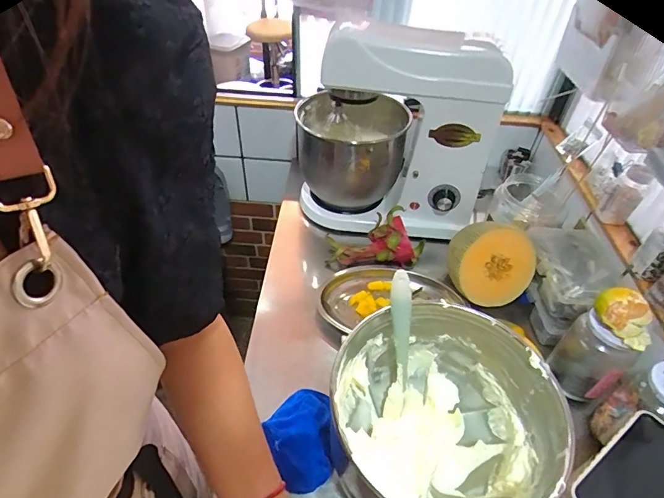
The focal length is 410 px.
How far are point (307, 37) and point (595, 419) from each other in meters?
0.899

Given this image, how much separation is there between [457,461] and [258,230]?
909 millimetres

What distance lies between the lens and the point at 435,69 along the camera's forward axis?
67.2cm

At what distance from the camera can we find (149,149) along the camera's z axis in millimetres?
222

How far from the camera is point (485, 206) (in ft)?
3.414

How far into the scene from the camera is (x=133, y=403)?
9.98 inches

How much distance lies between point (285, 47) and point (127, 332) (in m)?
2.713

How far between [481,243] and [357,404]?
34.7 centimetres

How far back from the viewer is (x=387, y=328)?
0.502 m

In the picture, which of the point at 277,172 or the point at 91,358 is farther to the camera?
the point at 277,172

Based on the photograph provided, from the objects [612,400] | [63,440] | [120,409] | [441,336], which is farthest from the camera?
[612,400]

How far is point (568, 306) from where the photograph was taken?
0.669 m

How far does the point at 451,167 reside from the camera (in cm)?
88.8

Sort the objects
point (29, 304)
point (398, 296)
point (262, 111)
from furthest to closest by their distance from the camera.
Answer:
point (262, 111) → point (398, 296) → point (29, 304)

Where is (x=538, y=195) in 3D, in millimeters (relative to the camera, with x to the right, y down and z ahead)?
(419, -109, 836)

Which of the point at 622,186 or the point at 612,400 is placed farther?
the point at 622,186

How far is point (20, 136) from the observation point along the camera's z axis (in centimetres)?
17.1

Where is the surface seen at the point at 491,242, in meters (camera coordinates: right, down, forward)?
(0.273, -0.011, 0.704)

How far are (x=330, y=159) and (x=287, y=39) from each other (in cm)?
213.7

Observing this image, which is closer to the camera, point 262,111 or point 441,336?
point 441,336

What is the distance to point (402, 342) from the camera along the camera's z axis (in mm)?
494

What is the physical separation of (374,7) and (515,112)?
1.408 ft

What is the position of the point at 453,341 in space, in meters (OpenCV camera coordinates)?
(0.155, 0.118, 0.525)
